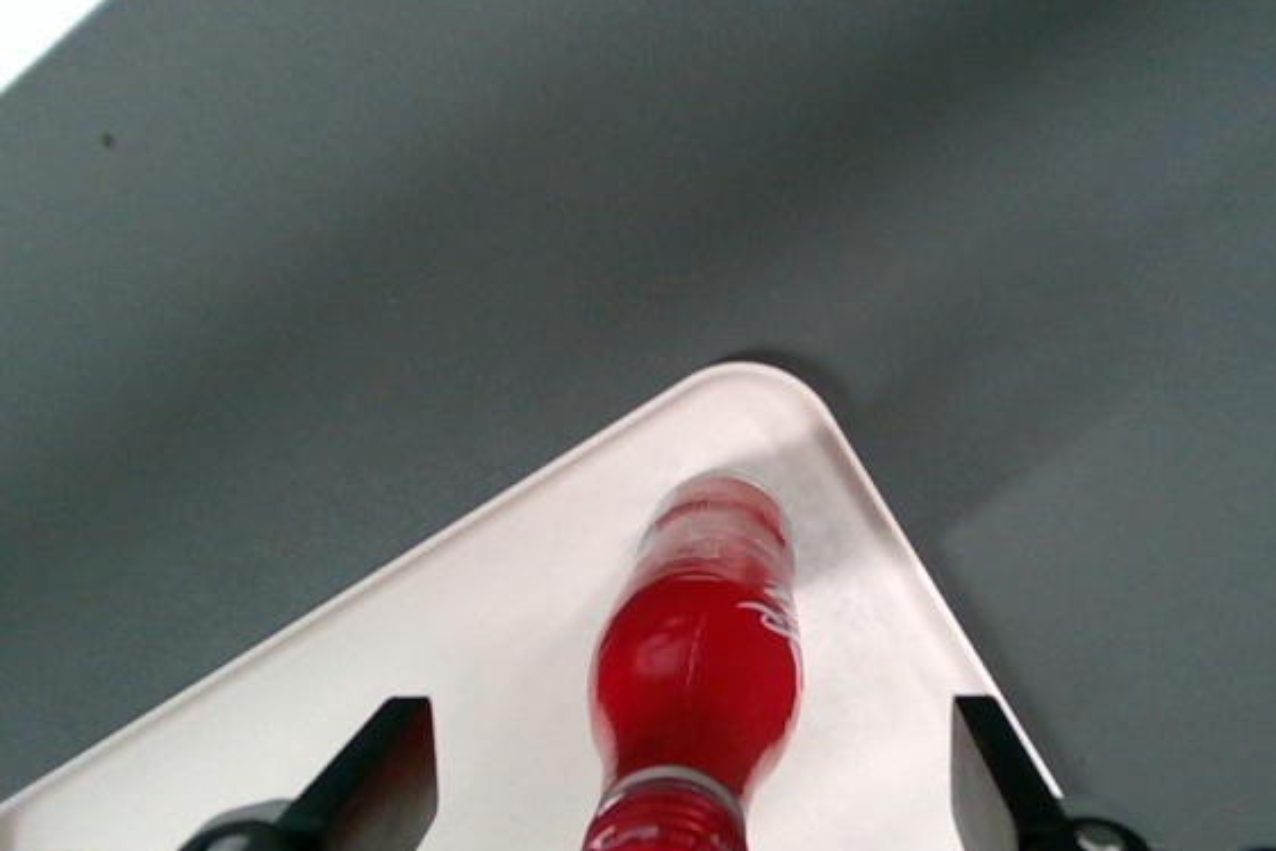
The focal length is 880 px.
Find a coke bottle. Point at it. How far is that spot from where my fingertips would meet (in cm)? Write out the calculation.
Where the fingertips would meet: pixel (683, 714), depth ≈ 15.5 cm
Coke bottle: pixel (692, 699), depth ≈ 17.7 cm
Ahead = object depth - fingertip depth = 17.7 - 15.5 = 2.2 cm
Right of the fingertips ≈ 0.0 cm
Down from the fingertips ≈ 0.5 cm
Straight-line distance = √(ahead² + right² + down²) = √(2.2² + 0.0² + 0.5²) = 2.3 cm
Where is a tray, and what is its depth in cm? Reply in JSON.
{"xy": [506, 731], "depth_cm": 32.5}
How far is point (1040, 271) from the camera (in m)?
0.298
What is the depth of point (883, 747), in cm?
32.4
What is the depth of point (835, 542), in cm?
31.1
